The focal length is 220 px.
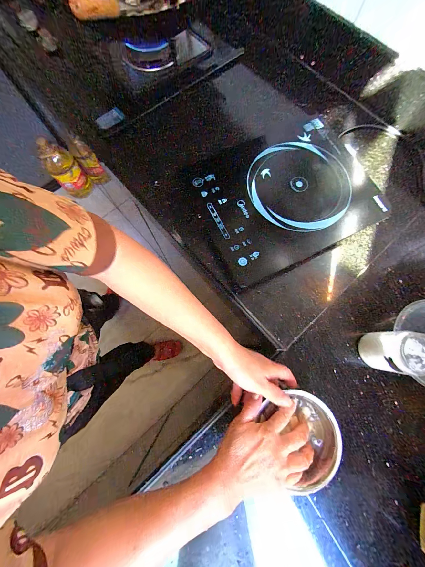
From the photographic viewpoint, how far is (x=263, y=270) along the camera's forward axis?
1.476 ft

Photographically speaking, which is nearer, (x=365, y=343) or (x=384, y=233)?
(x=365, y=343)

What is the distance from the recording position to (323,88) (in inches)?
21.45

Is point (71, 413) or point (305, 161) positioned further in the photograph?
point (305, 161)

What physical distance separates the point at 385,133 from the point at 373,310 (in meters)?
0.424

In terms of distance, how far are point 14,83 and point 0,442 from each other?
1.312 ft

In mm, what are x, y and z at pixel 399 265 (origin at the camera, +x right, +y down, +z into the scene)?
(374, -36, 443)

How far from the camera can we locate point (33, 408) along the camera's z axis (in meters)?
0.211

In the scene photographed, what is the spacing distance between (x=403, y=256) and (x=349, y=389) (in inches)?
11.17

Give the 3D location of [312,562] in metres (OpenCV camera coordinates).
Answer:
(0.150, 0.418, 0.332)

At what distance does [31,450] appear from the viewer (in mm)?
198

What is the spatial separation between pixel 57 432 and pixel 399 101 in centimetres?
84.9

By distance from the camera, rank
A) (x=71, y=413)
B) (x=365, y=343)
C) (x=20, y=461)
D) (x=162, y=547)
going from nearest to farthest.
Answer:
(x=20, y=461)
(x=162, y=547)
(x=71, y=413)
(x=365, y=343)

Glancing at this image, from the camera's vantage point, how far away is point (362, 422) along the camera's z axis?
38.0 cm

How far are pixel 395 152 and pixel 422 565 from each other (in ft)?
2.448

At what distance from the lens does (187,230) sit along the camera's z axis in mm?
466

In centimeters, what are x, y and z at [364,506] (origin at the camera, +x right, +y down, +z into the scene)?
(24.1, 35.3, 35.1)

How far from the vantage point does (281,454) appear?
0.286 m

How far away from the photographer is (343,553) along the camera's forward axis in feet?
1.067

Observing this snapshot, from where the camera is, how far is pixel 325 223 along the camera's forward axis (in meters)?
0.421

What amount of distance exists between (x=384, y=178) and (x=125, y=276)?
1.930ft

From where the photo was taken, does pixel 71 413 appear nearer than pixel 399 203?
Yes

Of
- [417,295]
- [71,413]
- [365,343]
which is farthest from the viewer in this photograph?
[417,295]
